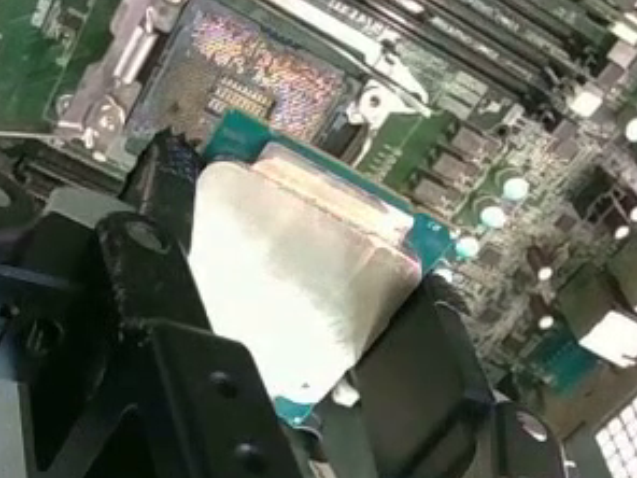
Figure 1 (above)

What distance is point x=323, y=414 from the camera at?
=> 13.0 inches
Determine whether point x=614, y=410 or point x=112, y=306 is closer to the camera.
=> point x=112, y=306
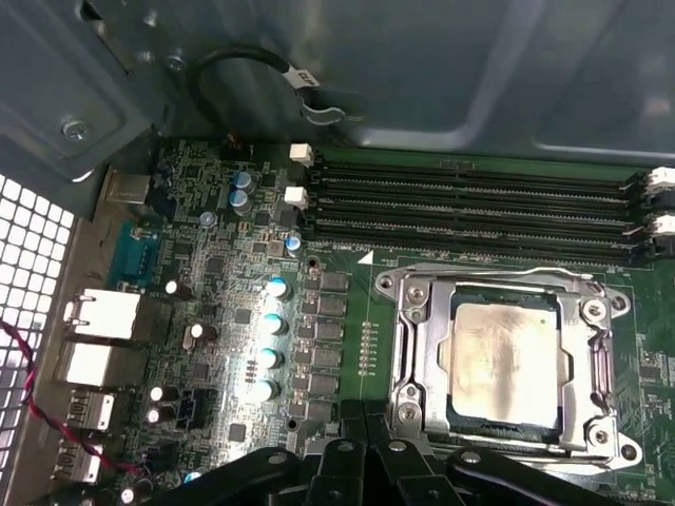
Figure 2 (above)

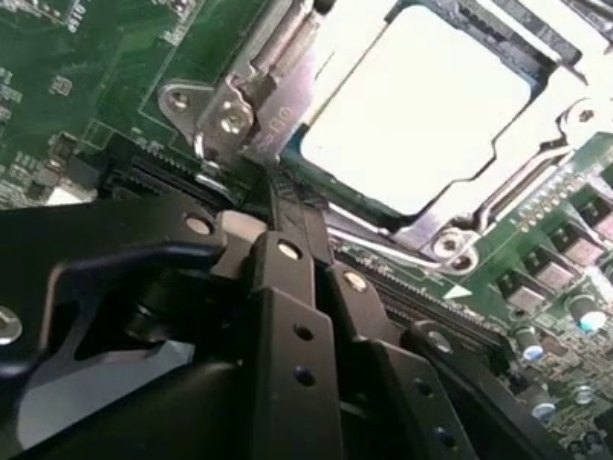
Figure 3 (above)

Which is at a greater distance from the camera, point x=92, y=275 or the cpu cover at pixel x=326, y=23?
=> the cpu cover at pixel x=326, y=23
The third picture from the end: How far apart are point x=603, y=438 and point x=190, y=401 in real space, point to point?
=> 10.2 inches
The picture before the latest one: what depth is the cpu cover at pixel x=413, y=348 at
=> 6.5 inches
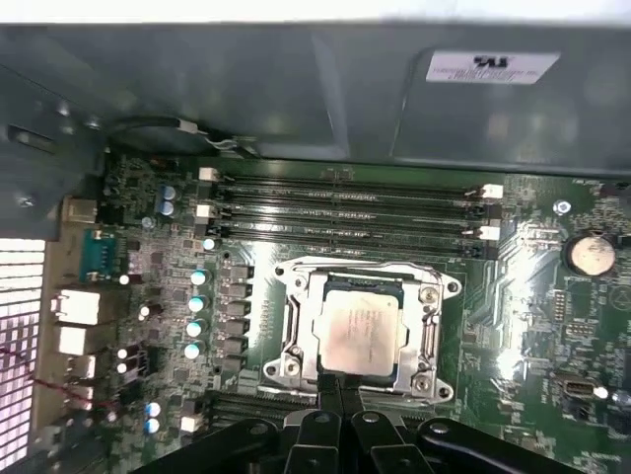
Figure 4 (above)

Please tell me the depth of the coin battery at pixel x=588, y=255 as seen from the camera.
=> 7.7 inches
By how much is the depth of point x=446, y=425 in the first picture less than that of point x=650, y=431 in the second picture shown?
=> 1.1 inches
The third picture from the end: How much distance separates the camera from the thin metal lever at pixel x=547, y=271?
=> 6.7 inches
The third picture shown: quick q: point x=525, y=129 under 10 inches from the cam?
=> yes
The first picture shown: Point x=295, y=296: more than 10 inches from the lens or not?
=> no
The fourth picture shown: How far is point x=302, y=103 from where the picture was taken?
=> 5.7 inches
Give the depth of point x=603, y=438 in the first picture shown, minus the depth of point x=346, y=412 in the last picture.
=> 7.2 inches
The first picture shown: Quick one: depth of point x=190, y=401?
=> 3.1 inches
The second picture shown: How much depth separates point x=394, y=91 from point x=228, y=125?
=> 1.0 inches
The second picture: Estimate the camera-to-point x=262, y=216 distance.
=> 7.4 inches
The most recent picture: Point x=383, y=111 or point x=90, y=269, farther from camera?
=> point x=90, y=269
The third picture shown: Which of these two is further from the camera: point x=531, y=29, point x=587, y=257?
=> point x=587, y=257
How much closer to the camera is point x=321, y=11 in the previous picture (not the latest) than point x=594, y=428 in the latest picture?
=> 2.7 inches
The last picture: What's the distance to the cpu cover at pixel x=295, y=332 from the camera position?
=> 8.4 inches
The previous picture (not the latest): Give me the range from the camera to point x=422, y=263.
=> 7.1 inches
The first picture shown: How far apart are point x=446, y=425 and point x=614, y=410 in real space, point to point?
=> 7.9 inches
